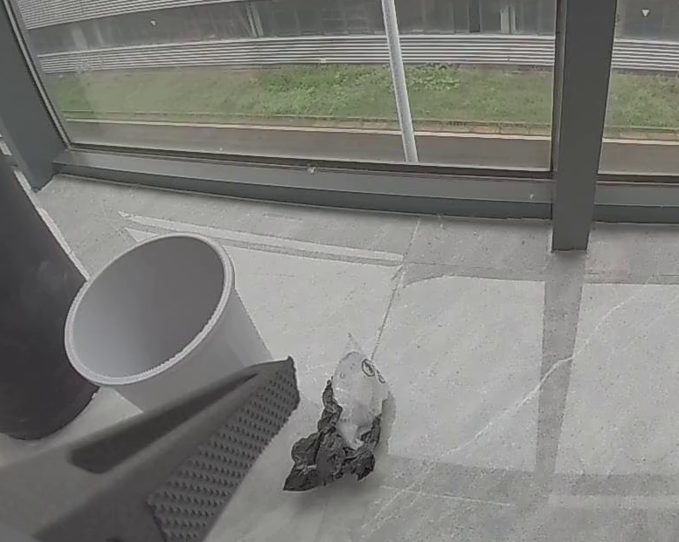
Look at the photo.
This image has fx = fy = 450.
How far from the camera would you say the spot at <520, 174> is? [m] 0.829
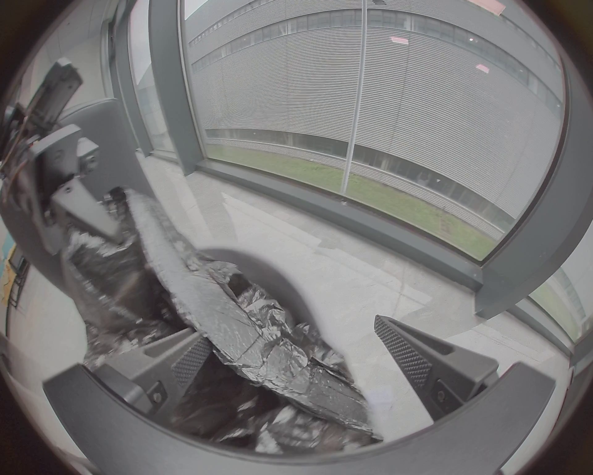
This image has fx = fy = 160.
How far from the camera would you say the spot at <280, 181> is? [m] 0.607
